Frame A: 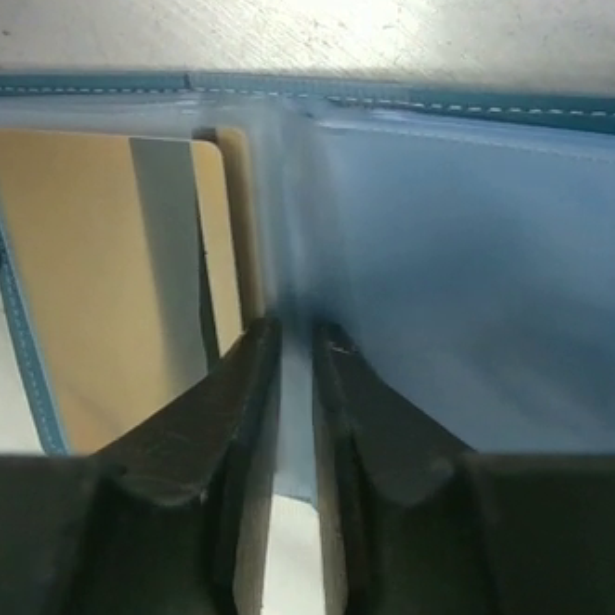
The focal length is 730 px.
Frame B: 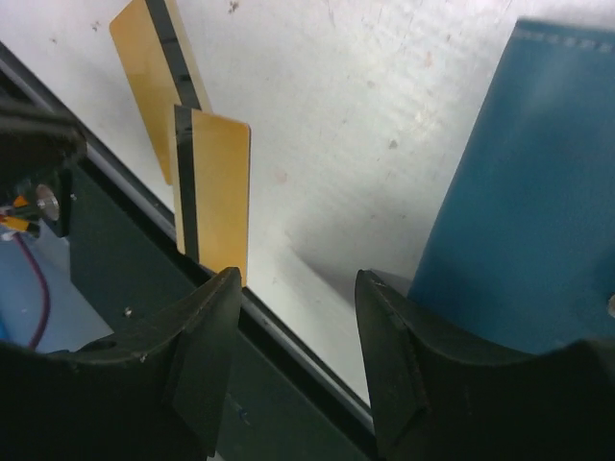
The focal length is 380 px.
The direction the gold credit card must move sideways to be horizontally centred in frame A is right.
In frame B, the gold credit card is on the left.
